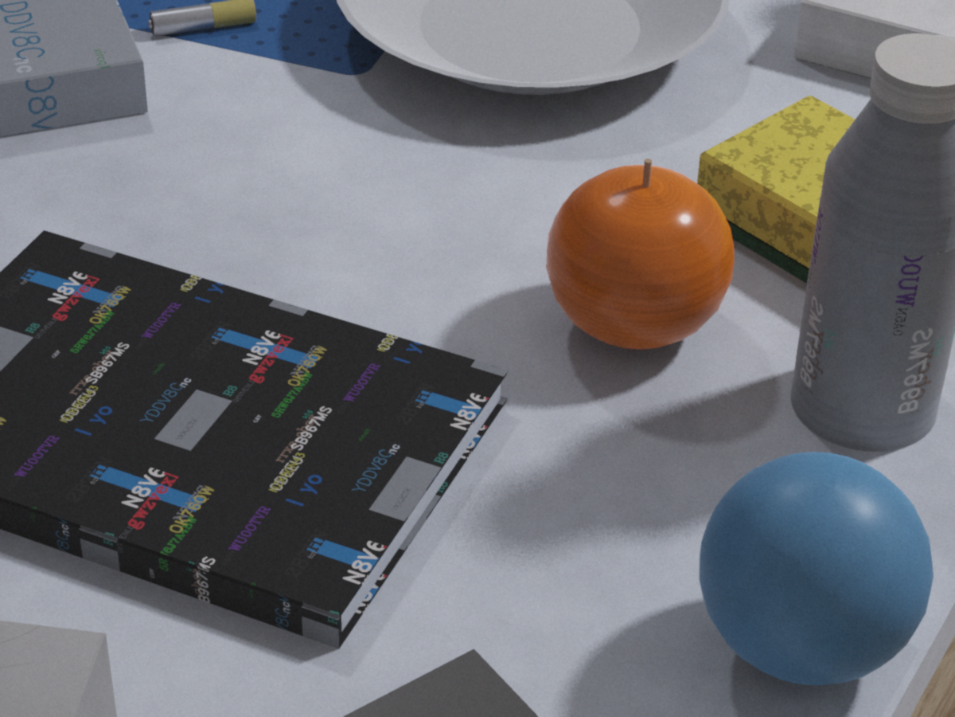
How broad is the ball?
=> About 6.5 centimetres
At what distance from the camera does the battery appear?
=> About 88.8 centimetres
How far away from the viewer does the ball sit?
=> About 57.4 centimetres
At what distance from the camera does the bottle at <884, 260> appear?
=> About 64.8 centimetres
